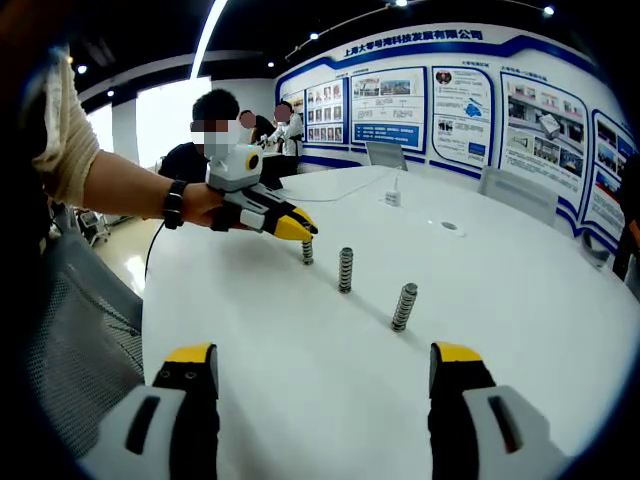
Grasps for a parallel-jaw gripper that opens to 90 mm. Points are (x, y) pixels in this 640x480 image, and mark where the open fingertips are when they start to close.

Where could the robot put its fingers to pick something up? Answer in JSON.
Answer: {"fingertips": [[381, 305], [425, 313]]}

